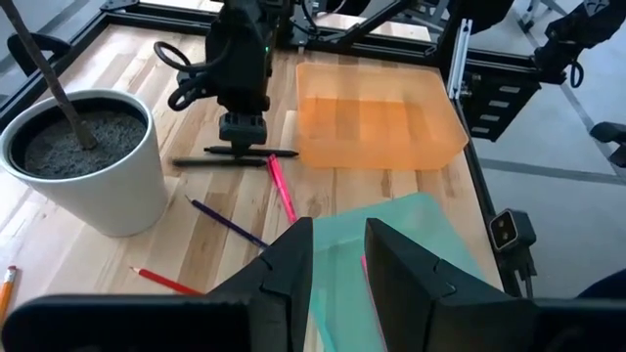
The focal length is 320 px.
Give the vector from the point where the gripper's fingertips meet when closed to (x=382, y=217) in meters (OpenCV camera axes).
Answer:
(0.079, 0.032, 0.307)

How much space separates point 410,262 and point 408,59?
0.713 m

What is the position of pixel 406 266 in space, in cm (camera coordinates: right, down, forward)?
(2.1, 2.0, 7.1)

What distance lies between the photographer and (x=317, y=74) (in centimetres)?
56.5

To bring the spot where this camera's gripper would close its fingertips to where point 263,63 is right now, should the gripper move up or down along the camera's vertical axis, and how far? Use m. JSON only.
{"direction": "up", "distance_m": 0.150}

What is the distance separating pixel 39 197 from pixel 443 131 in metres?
0.601

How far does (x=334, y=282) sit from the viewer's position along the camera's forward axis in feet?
1.269

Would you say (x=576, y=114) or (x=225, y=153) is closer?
(x=225, y=153)

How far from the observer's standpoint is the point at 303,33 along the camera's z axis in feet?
2.223

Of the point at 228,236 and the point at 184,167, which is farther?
the point at 184,167

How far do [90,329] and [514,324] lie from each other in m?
0.051

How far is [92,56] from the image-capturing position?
60.3 cm

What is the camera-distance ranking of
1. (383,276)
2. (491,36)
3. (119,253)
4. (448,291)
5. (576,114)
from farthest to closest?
(491,36) → (576,114) → (119,253) → (383,276) → (448,291)

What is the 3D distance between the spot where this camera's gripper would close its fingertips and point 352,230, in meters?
0.305

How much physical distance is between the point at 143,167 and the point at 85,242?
0.147 metres

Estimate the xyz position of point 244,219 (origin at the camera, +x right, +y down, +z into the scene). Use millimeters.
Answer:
(-96, 55, 428)

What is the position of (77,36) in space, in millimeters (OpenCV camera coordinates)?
(-459, -274, 605)

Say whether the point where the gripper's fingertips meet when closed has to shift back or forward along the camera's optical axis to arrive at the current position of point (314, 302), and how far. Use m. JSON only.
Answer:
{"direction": "forward", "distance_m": 0.260}

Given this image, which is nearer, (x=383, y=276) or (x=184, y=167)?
(x=383, y=276)

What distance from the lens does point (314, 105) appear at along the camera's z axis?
1.920ft

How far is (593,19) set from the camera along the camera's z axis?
604 mm

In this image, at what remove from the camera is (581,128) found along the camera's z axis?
6.921ft

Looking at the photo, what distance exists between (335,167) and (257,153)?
0.123 m

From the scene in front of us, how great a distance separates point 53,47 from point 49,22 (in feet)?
7.810

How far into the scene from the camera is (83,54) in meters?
0.604

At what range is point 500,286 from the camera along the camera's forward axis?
407mm

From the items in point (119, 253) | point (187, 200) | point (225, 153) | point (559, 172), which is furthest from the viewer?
point (559, 172)
